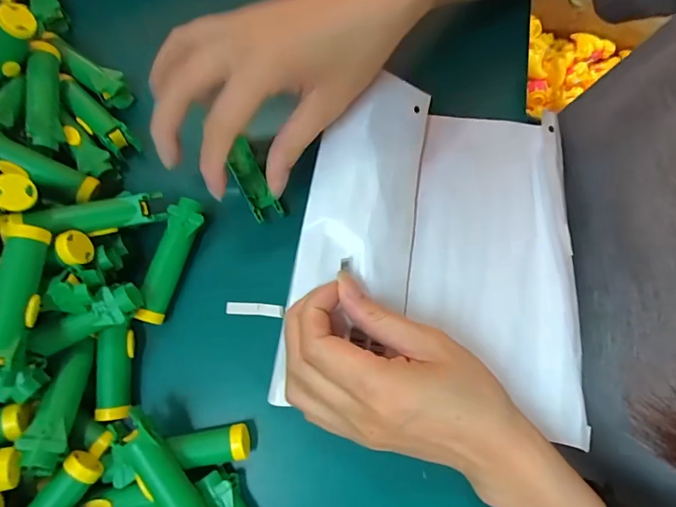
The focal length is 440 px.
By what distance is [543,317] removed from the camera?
0.285 m

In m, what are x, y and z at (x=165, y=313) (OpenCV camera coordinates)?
(-0.109, 0.038, 0.281)

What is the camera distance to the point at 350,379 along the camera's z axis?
0.214 m

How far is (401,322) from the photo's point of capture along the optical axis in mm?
240

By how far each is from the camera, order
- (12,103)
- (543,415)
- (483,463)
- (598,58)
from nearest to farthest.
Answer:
(483,463) → (543,415) → (12,103) → (598,58)

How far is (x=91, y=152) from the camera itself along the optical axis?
0.973 feet

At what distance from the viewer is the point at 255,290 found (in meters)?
0.293

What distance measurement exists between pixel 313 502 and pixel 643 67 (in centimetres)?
31.9

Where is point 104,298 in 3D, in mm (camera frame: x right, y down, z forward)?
(-131, 25, 249)

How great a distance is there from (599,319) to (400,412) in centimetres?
16.3

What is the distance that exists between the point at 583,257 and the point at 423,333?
0.482ft

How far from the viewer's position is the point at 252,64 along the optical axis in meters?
0.228

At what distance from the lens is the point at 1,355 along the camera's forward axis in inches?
8.44

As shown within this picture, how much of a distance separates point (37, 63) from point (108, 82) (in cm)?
4.4

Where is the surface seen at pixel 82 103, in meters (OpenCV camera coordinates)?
(-0.179, -0.106, 0.312)

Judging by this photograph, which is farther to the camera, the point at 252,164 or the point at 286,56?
the point at 252,164

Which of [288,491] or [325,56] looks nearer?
[325,56]

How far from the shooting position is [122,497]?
0.249 m

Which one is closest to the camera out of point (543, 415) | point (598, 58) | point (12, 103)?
point (543, 415)

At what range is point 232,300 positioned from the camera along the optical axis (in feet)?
0.959

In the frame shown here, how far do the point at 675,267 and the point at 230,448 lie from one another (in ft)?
0.852

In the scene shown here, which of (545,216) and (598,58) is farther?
(598,58)

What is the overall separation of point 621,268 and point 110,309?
0.303m
